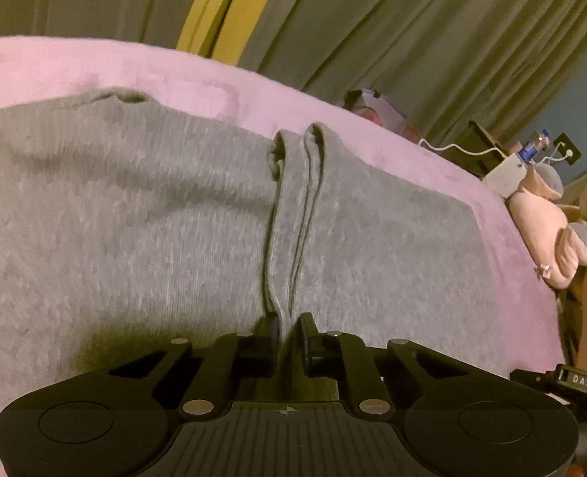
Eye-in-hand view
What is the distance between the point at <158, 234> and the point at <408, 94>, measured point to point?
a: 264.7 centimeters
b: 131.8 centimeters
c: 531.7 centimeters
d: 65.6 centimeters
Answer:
b
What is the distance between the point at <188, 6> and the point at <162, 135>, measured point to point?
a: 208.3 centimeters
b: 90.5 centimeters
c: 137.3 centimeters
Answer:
b
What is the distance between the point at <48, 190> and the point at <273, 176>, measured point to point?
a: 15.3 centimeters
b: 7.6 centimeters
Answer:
a
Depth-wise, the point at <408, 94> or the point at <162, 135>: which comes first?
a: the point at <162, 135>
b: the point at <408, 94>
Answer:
a
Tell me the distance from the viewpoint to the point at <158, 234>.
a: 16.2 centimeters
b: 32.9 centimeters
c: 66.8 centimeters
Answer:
a
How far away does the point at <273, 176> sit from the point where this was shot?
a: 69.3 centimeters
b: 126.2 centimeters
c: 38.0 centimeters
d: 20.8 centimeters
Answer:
d
